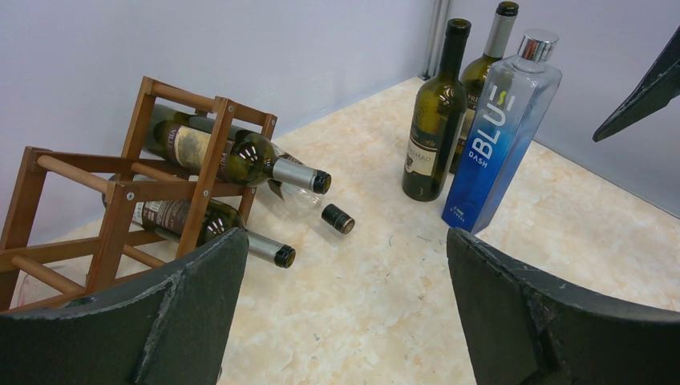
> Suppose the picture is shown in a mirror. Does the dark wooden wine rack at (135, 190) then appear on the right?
yes
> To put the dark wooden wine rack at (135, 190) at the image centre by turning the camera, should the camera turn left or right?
left
